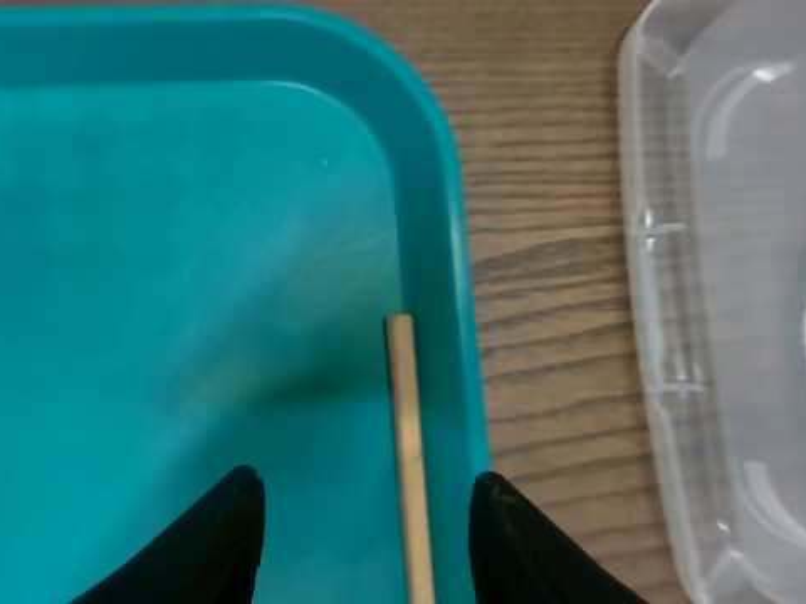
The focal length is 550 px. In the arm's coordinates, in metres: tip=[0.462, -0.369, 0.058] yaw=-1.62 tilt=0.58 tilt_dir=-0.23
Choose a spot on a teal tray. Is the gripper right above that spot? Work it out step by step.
Teal tray: pixel (83, 252)
Spot straight below the gripper: (342, 447)
Gap right in the image ≈ -0.074 m
Gap up in the image ≈ 0.053 m
Image right, in the arm's axes = (cos(yaw), sin(yaw)) = (cos(-1.62), sin(-1.62)) = (-0.049, -0.999)
Image up, in the arm's axes = (-sin(yaw), cos(yaw)) = (0.999, -0.049)
Move = gap right × image right + gap up × image up = -0.074 × (-0.049, -0.999) + 0.053 × (0.999, -0.049) = (0.057, 0.071) m
New position = tip + move = (0.462, -0.369) + (0.057, 0.071) = (0.519, -0.298) m
Length of the move = √(0.057² + 0.071²) = 0.091 m
Lined up (within 0.02 m)? 0.091 ≥ 0.02, so no
